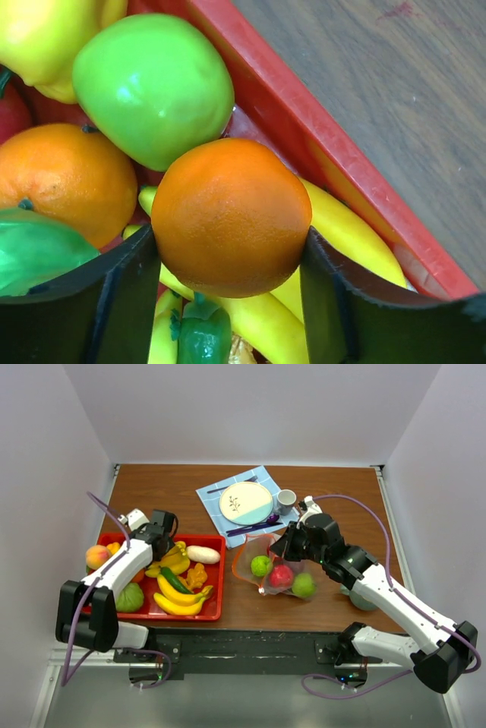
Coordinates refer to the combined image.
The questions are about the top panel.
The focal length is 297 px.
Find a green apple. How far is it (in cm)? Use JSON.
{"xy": [152, 83], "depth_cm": 13.1}
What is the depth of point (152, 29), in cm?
13.2
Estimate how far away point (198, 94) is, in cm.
14.0
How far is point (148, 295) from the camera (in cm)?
11.5
